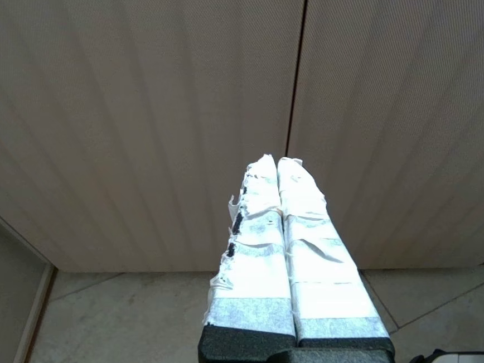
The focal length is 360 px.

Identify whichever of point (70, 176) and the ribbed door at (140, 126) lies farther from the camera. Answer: Point (70, 176).
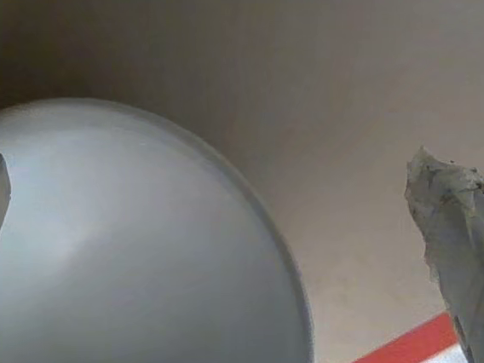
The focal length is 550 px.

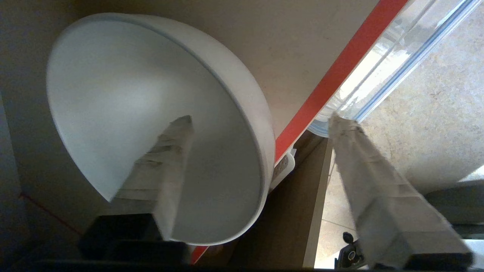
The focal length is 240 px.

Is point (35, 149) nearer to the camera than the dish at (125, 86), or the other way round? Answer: The dish at (125, 86).
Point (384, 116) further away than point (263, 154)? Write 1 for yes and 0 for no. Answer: 1
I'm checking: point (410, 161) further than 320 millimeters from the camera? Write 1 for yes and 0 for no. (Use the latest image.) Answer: 1
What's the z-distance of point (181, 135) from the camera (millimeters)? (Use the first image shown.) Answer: 404 millimeters.
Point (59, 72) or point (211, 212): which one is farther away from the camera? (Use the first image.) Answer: Point (211, 212).
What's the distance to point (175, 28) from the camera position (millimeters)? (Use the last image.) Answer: 79 millimeters.
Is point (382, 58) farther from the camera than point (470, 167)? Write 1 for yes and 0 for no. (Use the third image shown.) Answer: 0
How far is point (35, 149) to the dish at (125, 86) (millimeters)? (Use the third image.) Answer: 225 millimeters.
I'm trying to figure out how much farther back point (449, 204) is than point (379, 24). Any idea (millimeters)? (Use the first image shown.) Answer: 230 millimeters.
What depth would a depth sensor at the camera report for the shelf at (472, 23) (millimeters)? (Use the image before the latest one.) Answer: 172 millimeters.
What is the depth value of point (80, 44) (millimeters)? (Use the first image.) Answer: 314 millimeters.
